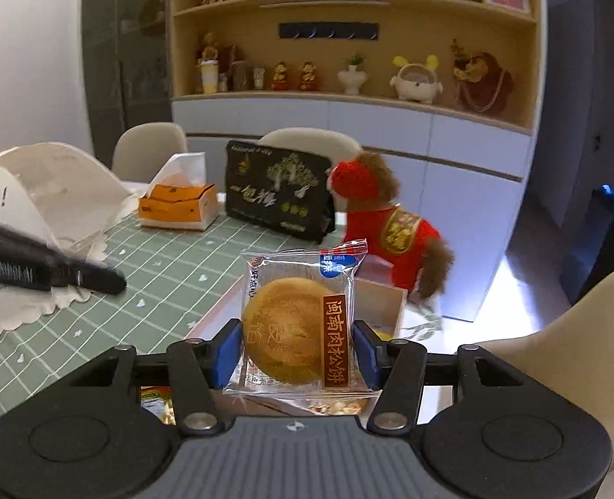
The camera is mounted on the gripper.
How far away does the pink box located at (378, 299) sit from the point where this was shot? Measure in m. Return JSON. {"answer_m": 0.395}
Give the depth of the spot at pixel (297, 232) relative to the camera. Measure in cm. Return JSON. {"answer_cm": 59.6}
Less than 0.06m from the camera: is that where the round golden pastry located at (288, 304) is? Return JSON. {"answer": false}
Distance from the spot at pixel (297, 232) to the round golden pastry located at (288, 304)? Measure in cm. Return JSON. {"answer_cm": 46.8}
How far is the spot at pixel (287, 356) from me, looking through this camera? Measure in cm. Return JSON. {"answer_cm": 12.2}
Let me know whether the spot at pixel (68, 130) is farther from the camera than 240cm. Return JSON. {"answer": false}
